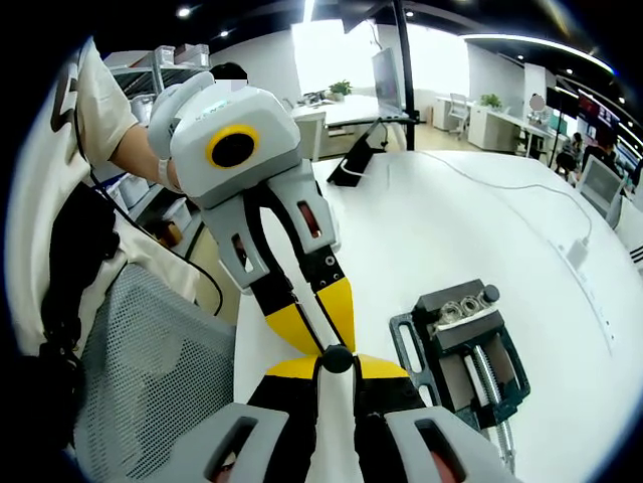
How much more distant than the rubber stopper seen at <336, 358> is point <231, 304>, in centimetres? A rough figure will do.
110

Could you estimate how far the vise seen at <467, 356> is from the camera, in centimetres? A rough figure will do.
17

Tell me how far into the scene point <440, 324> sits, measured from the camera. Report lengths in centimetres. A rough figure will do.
17

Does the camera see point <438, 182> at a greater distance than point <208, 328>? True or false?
true

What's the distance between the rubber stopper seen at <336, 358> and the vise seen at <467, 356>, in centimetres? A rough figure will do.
16

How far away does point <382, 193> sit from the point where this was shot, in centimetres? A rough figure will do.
42

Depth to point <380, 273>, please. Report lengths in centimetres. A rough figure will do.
28

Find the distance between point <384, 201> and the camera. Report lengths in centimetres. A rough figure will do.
39

